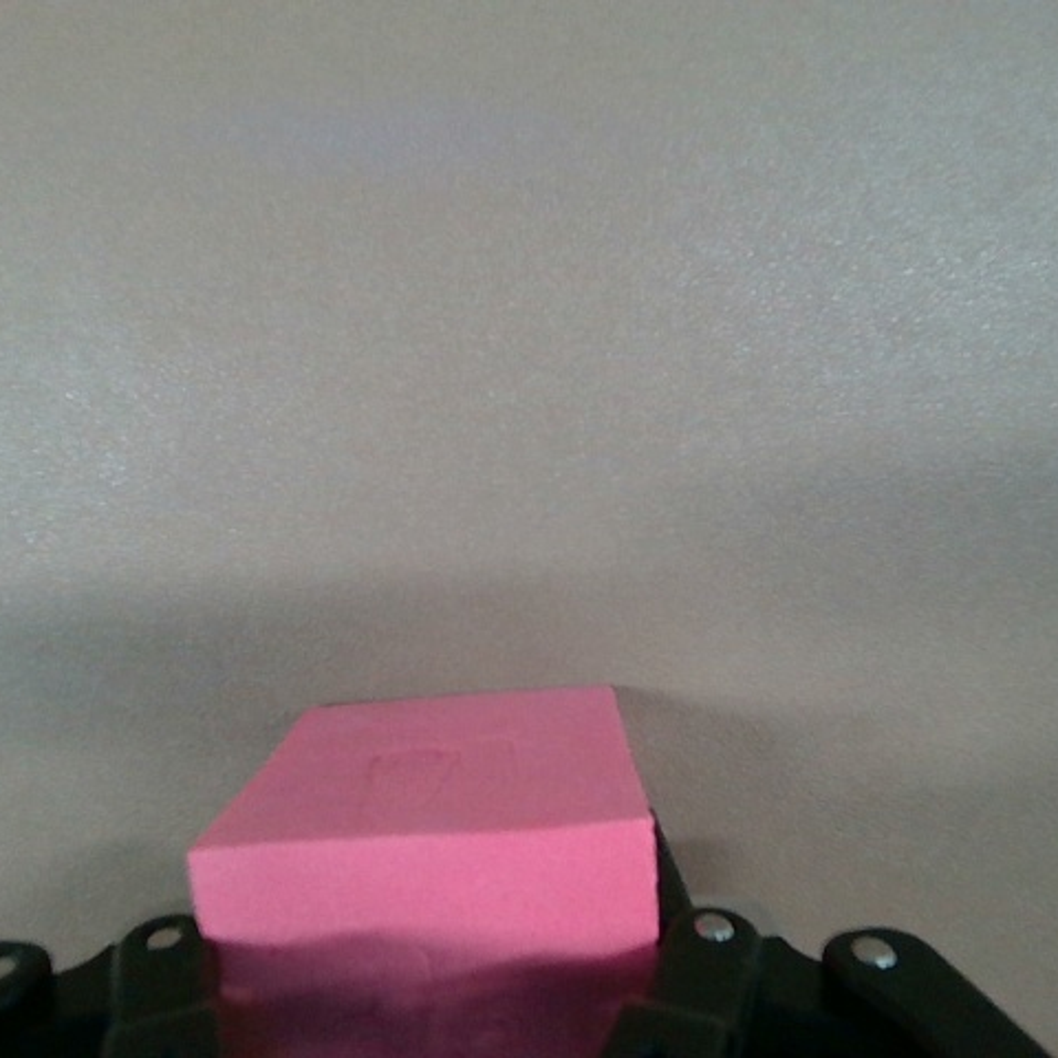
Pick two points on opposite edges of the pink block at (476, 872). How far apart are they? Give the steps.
Real size: about 5.7 cm
Opposite edges: (190, 872), (653, 872)
Apparent size = 653 - 190 = 463 px
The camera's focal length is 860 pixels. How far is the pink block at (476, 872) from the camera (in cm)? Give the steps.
Distance = focal length * real size / apparent size = 860 * 5.7 / 463 = 10.6 cm
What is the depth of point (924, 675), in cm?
15.9
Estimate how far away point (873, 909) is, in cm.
16.3
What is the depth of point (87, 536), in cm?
16.8
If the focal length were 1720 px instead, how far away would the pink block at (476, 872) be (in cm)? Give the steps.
Distance = focal length * real size / apparent size = 1720 * 5.7 / 463 = 21.2 cm
